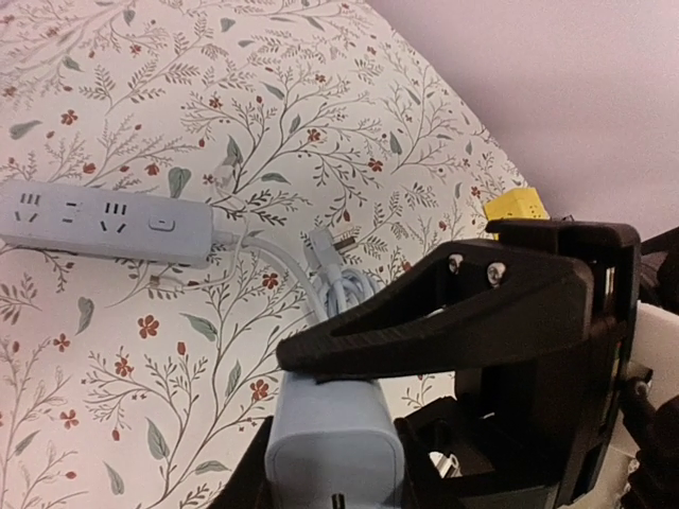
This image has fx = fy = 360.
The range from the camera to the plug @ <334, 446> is 2.4 inches.
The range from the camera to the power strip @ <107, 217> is 8.6 inches.
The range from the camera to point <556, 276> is 2.8 inches.
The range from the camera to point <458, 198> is 17.3 inches.
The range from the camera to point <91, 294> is 8.7 inches.
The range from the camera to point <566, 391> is 3.2 inches.
